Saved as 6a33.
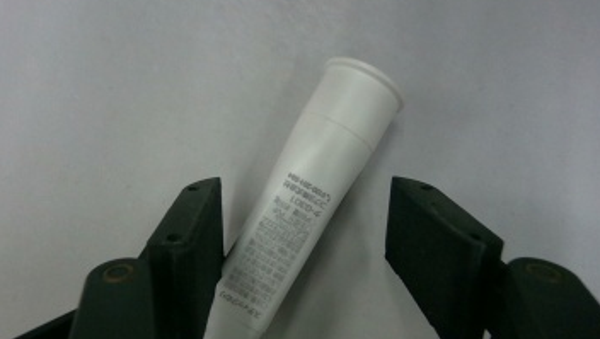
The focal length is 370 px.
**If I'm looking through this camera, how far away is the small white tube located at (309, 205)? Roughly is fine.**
Its depth is about 0.11 m.

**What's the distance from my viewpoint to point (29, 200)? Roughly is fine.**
Close to 0.13 m.

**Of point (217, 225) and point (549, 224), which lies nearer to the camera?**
The closer one is point (217, 225).

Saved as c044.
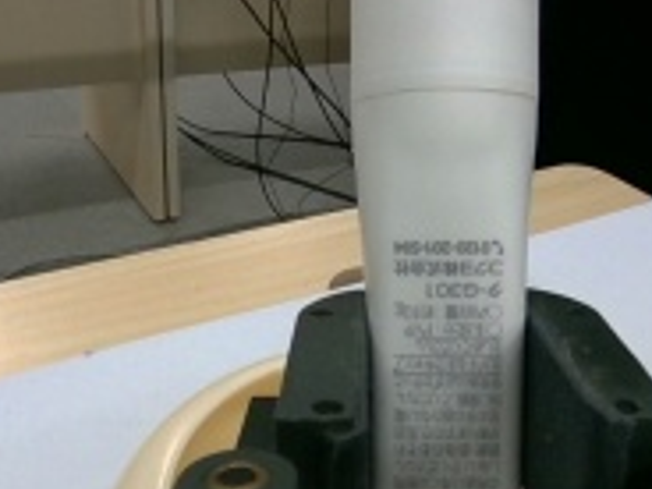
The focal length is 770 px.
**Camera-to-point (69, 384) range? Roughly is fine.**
Roughly 0.30 m.

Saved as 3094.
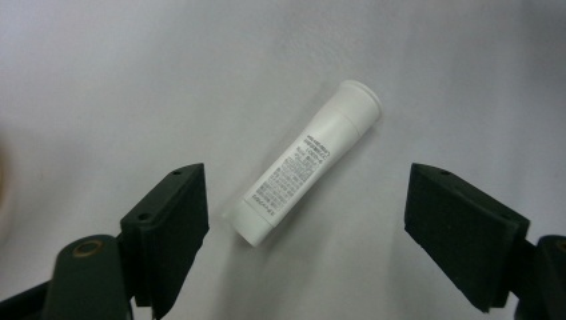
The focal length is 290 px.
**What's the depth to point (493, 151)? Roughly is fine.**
Looks like 0.16 m.

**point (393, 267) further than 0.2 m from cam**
no

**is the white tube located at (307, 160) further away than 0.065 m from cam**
yes

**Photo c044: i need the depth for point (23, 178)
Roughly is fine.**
Looks like 1.98 m.

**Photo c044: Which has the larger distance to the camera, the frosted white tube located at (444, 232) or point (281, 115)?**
Point (281, 115) is more distant.

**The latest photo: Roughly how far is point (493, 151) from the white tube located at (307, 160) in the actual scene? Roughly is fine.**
Roughly 0.11 m in a straight line.

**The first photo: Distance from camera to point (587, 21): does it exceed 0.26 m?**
no

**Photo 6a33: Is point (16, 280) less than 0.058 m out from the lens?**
no

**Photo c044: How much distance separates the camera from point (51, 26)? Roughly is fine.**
The camera is 1.50 m from point (51, 26).

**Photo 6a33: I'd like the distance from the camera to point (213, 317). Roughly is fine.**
Somewhere near 0.09 m.

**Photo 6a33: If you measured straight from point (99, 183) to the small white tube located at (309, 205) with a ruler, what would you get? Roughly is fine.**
They're about 0.08 m apart.

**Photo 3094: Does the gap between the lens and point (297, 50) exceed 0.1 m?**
yes

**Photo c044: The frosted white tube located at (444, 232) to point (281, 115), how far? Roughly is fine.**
I get 1.85 m.

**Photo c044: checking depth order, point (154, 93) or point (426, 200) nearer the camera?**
Pretty sure it's point (426, 200).

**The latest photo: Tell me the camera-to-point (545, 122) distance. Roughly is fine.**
Approximately 0.17 m.

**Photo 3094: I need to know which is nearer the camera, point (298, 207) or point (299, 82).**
Pretty sure it's point (298, 207).

